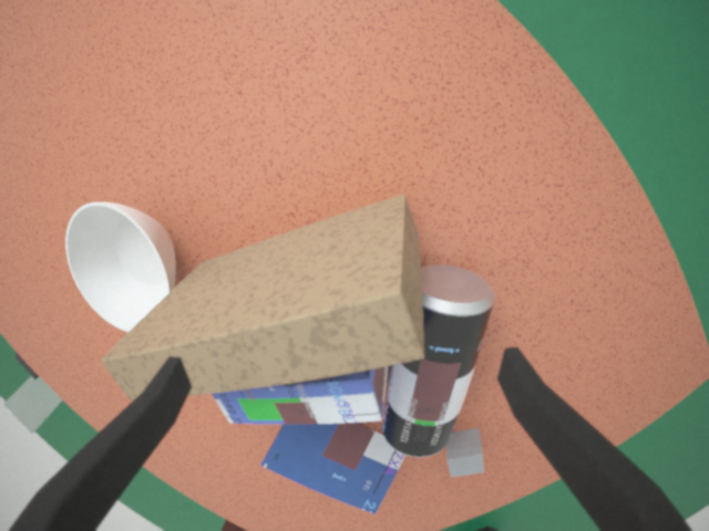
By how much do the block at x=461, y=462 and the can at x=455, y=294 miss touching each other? approx. 3.1 cm
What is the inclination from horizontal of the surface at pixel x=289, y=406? approx. 0 deg
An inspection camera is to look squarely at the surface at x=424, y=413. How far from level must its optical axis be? approx. 84 deg
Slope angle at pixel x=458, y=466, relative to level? approx. 0 deg
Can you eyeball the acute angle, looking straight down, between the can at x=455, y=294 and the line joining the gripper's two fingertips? approx. 85 deg
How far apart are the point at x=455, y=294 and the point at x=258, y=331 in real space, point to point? approx. 11.1 cm
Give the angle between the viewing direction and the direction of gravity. approx. 27 deg
